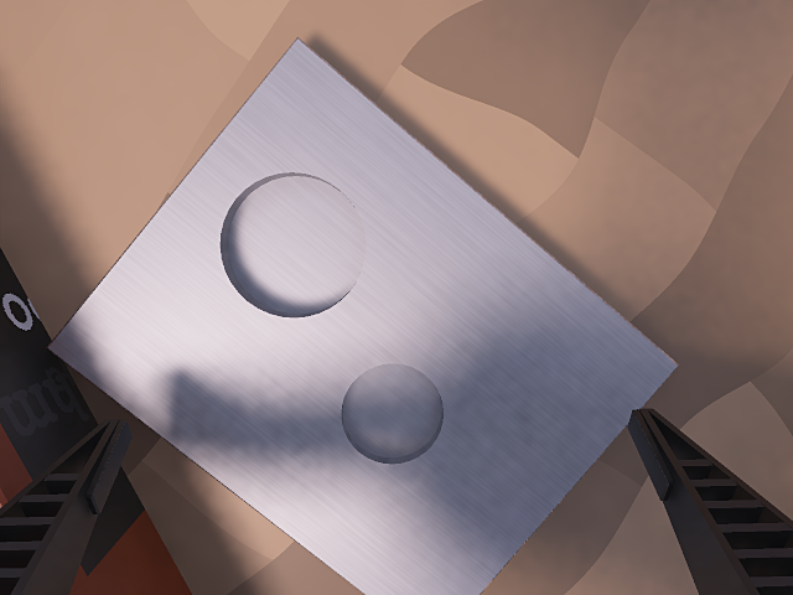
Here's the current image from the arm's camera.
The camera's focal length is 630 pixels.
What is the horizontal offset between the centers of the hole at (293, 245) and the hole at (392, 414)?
47 mm
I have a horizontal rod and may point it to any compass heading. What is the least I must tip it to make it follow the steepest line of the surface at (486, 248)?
0°
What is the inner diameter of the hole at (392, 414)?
25 mm
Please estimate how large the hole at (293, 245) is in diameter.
34 mm
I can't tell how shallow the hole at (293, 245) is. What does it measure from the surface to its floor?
8 mm
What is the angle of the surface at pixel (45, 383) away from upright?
0°
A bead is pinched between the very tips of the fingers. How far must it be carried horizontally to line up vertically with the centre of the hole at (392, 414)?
4 mm
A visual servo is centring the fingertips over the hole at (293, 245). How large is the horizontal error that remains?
42 mm
